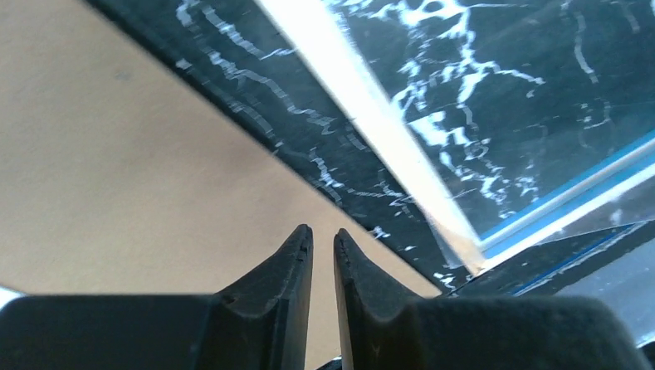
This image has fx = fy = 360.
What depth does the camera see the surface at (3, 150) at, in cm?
Looks like 15.0 centimetres.
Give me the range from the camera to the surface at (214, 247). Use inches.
The camera is 8.5 inches from the surface at (214, 247).
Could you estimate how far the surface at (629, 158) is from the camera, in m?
About 0.257 metres from the camera.
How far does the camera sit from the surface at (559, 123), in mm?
Around 228 millimetres.
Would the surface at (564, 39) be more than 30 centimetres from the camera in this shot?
no
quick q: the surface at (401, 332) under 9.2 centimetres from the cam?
yes
